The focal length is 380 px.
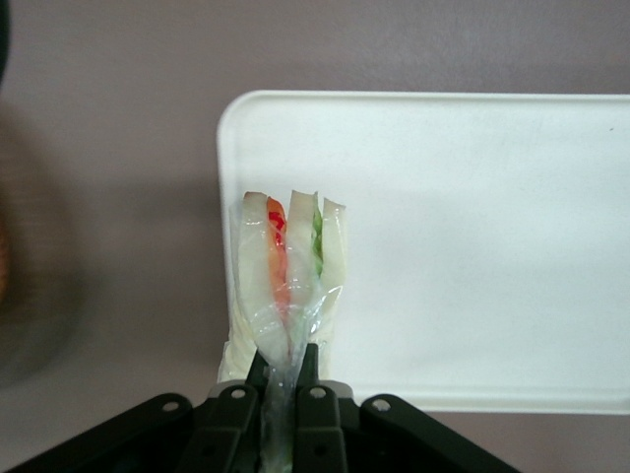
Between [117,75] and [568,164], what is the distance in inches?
13.40

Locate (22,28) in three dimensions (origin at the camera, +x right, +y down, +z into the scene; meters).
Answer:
(-0.208, -0.150, 0.269)

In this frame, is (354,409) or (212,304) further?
(212,304)

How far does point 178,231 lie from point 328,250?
0.594 feet

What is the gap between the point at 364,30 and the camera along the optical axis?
0.863ft

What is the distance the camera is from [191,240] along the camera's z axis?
1.027 feet

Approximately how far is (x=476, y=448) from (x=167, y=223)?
0.277m

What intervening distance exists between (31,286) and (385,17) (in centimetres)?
35.7

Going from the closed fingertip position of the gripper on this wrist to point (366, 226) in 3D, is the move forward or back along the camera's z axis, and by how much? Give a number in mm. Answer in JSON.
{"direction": "forward", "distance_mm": 140}

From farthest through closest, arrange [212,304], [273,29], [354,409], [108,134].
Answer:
[212,304] → [108,134] → [273,29] → [354,409]

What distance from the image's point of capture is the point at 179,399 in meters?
0.113

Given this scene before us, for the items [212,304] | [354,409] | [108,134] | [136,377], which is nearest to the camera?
[354,409]

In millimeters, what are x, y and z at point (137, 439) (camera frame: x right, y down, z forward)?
(-46, 50, 96)

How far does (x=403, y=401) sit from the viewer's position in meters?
0.113

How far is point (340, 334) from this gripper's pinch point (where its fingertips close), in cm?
17.4

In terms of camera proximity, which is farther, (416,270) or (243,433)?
(416,270)

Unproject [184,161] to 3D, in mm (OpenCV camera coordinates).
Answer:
(-103, -62, 294)

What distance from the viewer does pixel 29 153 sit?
0.964 ft

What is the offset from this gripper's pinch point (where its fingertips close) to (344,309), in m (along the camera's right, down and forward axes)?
(0.035, 0.006, 0.162)

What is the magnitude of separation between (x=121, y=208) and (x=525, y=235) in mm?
324

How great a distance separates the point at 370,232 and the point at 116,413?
302mm

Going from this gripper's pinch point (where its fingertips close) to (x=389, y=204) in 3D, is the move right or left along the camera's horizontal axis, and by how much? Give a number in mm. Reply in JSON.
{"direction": "right", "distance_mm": 68}

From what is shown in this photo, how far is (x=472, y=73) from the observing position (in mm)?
269

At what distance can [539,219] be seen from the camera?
0.299 m

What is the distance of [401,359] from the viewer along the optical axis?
1.114ft

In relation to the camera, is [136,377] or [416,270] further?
[136,377]

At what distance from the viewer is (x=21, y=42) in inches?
10.69
